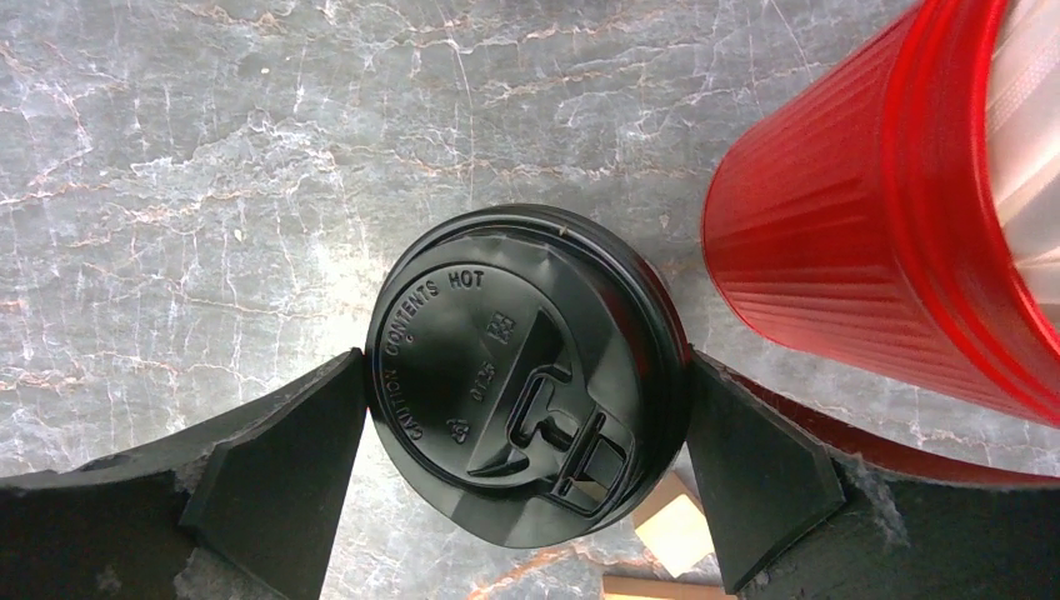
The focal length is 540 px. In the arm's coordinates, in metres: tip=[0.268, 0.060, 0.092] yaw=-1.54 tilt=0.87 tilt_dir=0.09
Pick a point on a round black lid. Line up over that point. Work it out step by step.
Round black lid: pixel (528, 349)
Spot straight below the gripper: (521, 362)
Gap right in the picture ≈ 0.003 m
Gap up in the picture ≈ 0.006 m
Picture right, in the arm's axes = (cos(yaw), sin(yaw)) = (cos(-1.54), sin(-1.54)) = (0.031, -1.000)
Picture up, in the arm's axes = (-sin(yaw), cos(yaw)) = (1.000, 0.031)
Move = gap right × picture right + gap up × picture up = 0.003 × (0.031, -1.000) + 0.006 × (1.000, 0.031) = (0.006, -0.003) m
New position = tip + move = (0.268, 0.060) + (0.006, -0.003) = (0.274, 0.057) m
Distance to move = √(0.006² + (-0.003)²) = 0.007 m
Lined up to begin with (within 0.02 m)? 0.007 < 0.02, so yes
